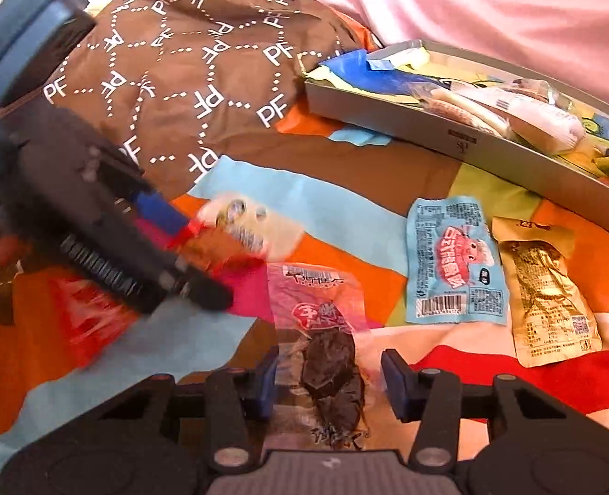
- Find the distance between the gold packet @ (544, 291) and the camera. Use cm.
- The camera is 17.4 centimetres from the gold packet @ (544, 291).
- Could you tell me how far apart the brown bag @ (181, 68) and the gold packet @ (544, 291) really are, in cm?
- 37.6 centimetres
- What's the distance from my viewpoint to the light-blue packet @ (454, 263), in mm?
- About 198 millimetres from the camera.
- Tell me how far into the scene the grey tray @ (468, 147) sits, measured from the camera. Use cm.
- Roughly 23.4 centimetres from the viewpoint.
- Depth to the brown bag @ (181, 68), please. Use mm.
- It's roughly 311 millimetres from the lens.
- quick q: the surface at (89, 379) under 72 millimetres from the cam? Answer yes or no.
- no
